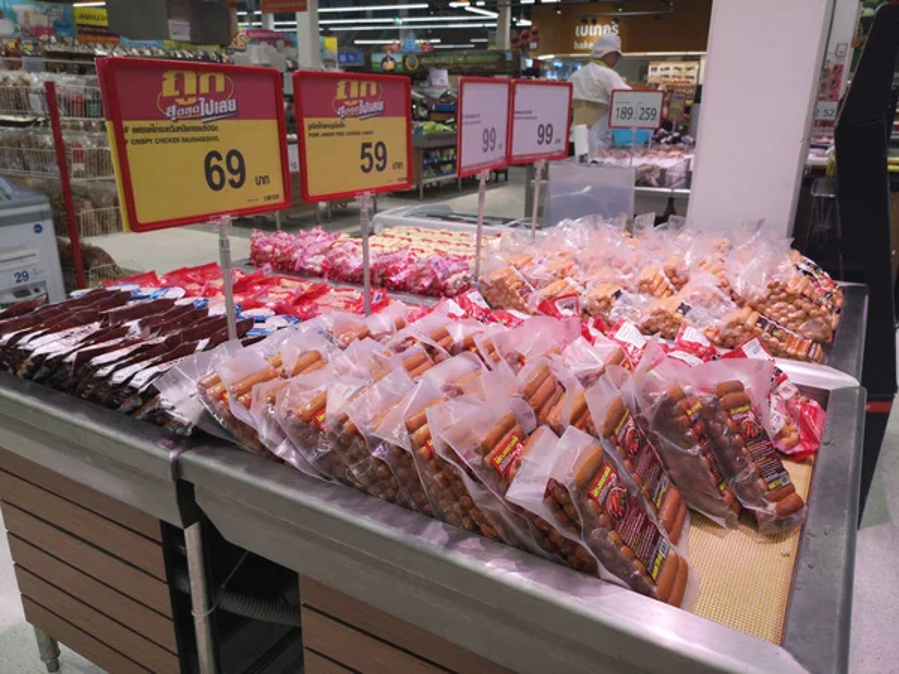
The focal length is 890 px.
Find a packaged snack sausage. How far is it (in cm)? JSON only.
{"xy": [616, 521], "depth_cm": 111.4}
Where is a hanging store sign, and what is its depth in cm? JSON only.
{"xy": [195, 140], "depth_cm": 136.1}
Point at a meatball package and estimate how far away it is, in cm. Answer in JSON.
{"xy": [683, 436], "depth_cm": 131.3}
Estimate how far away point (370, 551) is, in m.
1.186
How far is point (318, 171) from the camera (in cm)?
161.9
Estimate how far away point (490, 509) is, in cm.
114.1
